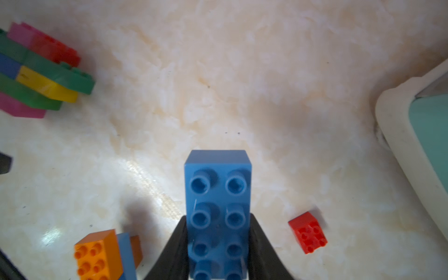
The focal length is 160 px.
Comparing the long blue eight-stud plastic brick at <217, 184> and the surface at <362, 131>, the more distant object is the surface at <362, 131>.
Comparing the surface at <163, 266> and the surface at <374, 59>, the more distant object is the surface at <374, 59>.
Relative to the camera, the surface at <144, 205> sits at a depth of 216 millimeters.
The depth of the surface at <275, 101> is 216 millimeters.
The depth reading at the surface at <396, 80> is 215 millimeters.
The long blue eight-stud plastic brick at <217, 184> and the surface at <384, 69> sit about 288 millimeters from each other.
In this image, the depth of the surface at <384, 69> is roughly 216 millimeters.
